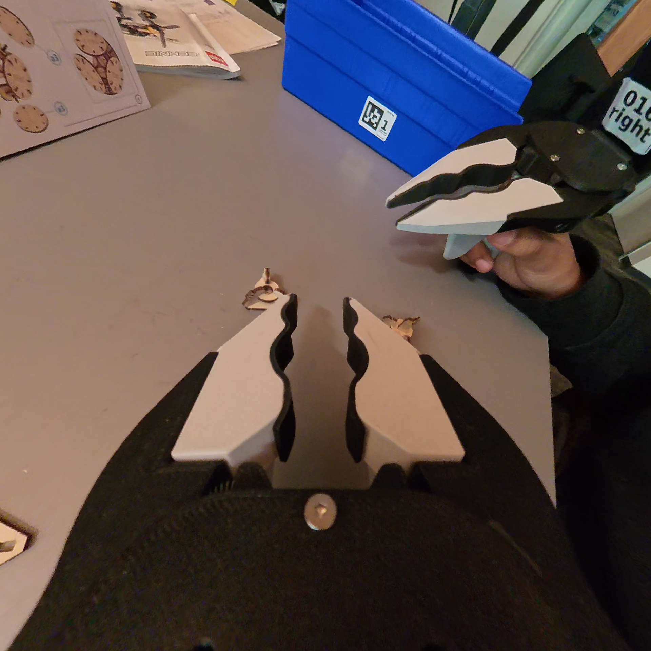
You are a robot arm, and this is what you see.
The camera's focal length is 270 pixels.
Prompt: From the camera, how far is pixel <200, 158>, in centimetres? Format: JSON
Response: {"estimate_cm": 24.1}

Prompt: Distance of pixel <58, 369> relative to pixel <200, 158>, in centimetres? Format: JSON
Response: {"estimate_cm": 20.0}

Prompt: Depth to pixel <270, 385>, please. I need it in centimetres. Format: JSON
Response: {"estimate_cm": 8.2}

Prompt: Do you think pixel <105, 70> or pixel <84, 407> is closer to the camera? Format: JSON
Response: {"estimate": "pixel <84, 407>"}

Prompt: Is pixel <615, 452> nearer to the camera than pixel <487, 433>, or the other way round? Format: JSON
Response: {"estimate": "pixel <487, 433>"}

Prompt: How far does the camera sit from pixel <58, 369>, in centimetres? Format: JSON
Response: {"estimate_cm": 13.6}

